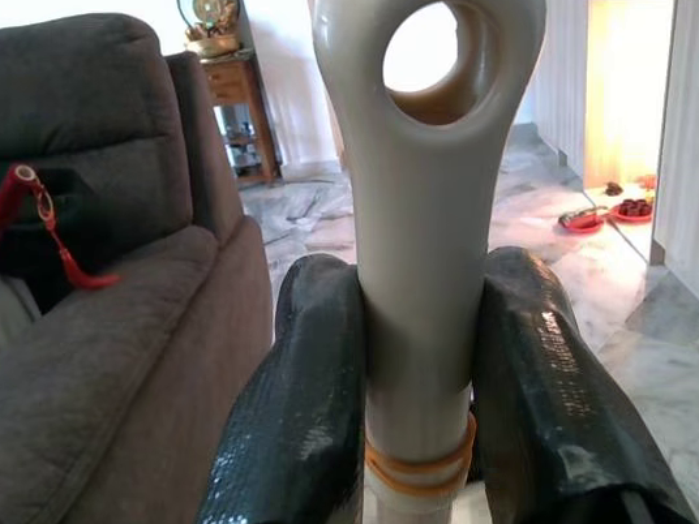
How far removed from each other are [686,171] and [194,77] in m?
1.159

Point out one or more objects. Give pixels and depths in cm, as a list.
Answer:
- broom handle (416,274): 7.7 cm

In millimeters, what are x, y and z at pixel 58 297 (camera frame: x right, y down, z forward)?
(-463, 57, 867)

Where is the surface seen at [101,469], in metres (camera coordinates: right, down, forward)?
(-0.260, 0.218, 0.570)

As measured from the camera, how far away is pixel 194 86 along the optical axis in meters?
1.024

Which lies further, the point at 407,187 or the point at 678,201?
the point at 678,201

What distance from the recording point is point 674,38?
1256 millimetres

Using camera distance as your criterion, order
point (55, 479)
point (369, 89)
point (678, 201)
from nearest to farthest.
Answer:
point (369, 89) → point (55, 479) → point (678, 201)

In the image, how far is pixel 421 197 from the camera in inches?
2.73

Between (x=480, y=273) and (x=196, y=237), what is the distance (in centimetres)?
91.2

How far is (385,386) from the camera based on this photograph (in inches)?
3.64

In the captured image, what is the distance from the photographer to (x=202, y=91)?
1.041 metres

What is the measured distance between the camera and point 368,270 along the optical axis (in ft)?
0.268

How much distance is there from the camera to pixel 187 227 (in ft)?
3.169

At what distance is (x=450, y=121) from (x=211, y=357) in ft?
2.852

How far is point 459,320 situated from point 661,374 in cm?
125.1

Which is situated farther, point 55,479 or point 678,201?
point 678,201

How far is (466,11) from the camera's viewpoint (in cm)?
6.3
